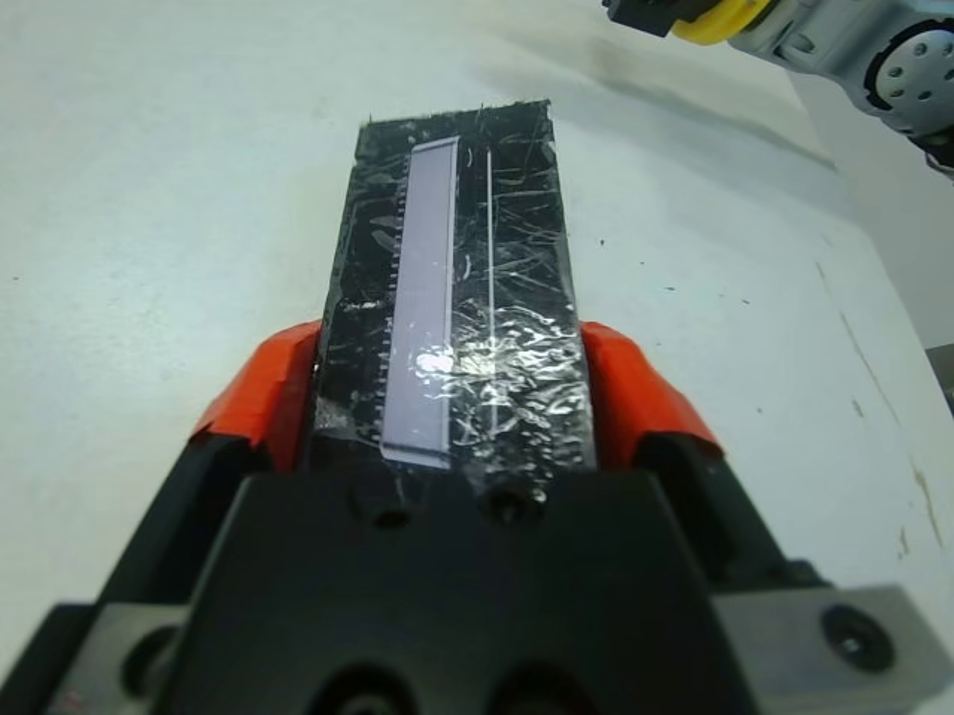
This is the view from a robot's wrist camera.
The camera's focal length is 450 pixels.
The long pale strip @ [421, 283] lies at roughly 11.3 cm from the camera.
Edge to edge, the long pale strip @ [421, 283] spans 1.4 cm.
